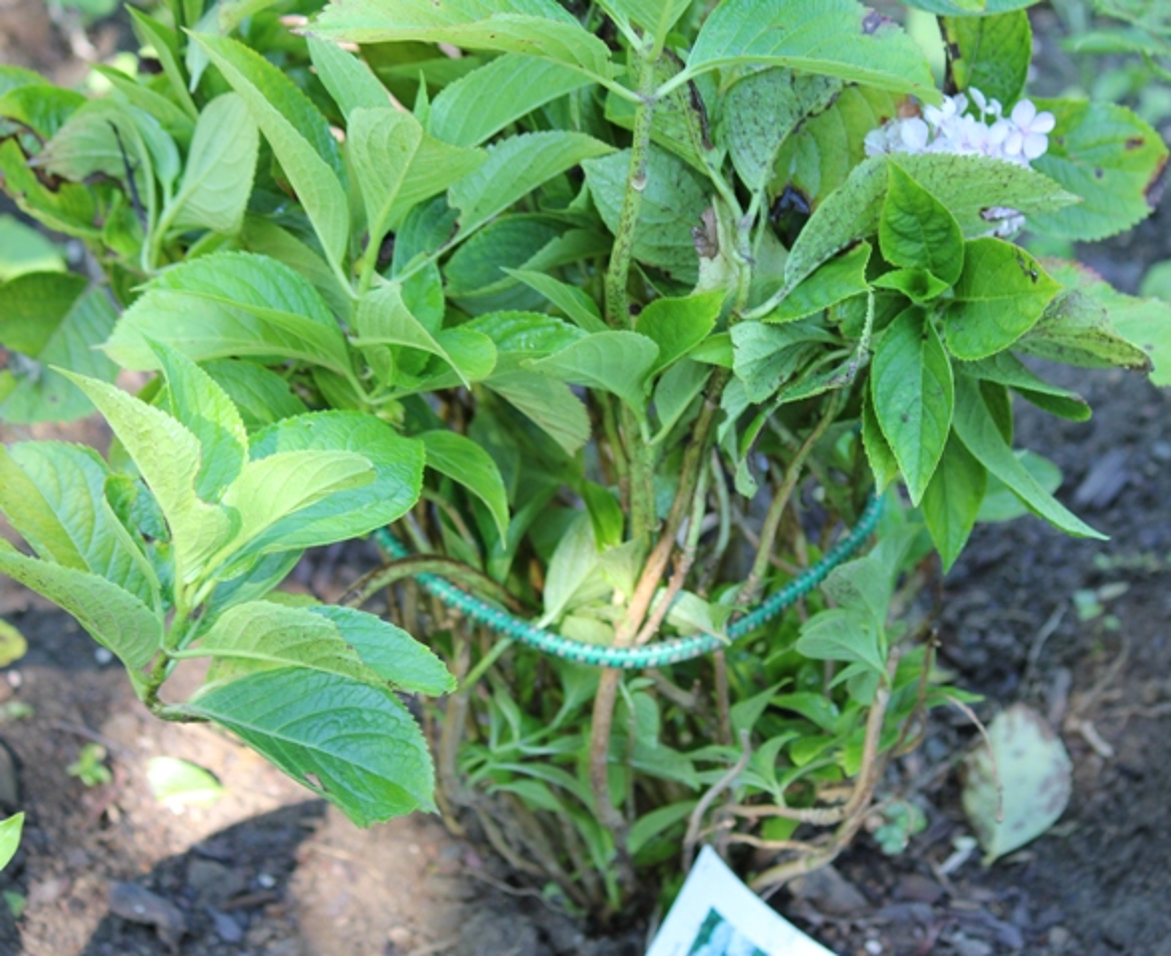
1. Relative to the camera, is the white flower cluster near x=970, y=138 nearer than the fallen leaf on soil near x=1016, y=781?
Yes.
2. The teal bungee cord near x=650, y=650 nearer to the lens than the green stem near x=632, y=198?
No.
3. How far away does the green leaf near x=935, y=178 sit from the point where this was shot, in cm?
83.2 centimetres.
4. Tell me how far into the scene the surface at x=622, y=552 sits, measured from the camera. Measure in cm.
95.7 centimetres.
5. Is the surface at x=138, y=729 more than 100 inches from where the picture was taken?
No.
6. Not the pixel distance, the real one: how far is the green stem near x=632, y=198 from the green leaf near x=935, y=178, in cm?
13.6 centimetres.
